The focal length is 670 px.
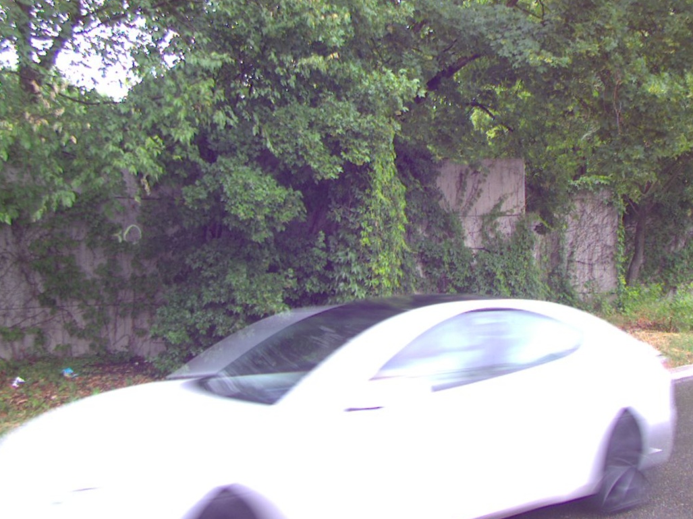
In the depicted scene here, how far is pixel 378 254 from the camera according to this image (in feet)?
26.5

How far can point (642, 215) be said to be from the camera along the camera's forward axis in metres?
18.1

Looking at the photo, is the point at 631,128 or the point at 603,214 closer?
the point at 631,128

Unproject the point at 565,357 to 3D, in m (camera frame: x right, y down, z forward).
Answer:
(1.46, 0.63, 4.51)

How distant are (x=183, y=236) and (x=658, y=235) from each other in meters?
15.4

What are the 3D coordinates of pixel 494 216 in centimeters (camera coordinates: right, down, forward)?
(265, -75, 1211)

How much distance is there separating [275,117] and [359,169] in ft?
4.84

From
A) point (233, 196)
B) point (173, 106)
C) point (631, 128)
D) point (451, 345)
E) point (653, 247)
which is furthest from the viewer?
point (653, 247)

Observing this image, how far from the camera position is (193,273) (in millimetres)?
8427

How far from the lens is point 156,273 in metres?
8.67

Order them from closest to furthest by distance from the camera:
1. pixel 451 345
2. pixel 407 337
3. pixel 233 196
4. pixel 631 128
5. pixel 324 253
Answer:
pixel 407 337 → pixel 451 345 → pixel 233 196 → pixel 324 253 → pixel 631 128

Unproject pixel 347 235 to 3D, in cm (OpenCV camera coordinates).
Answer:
(1, -27, 796)

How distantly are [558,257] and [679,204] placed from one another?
3631 millimetres

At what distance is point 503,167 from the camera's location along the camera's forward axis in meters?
12.2

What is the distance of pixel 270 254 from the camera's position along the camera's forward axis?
7.78m

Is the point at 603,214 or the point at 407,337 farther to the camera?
the point at 603,214

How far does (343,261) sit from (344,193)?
31.3 inches

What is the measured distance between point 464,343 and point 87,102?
15.1 feet

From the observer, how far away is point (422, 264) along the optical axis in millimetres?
11796

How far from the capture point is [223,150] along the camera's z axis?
26.3ft

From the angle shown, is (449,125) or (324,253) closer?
(324,253)

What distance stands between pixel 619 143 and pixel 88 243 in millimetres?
7903

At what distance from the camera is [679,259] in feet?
63.1
